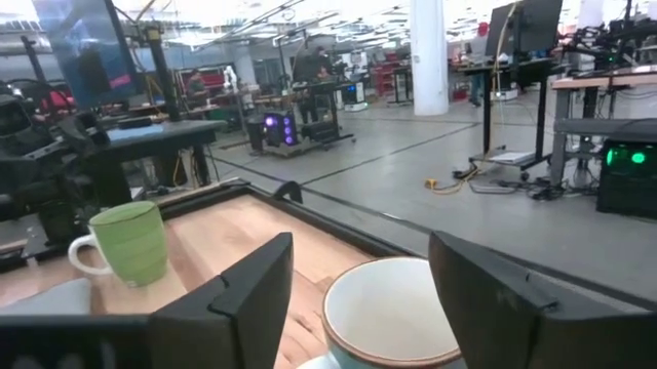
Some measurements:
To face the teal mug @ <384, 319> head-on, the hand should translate 20 millimetres right and 78 millimetres down.
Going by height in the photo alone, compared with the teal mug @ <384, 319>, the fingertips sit higher.
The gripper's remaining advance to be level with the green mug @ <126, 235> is 291 millimetres.
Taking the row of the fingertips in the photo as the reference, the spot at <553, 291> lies below it.
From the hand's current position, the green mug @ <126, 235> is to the left.
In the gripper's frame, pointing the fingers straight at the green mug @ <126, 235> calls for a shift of 279 millimetres left and 159 millimetres down.
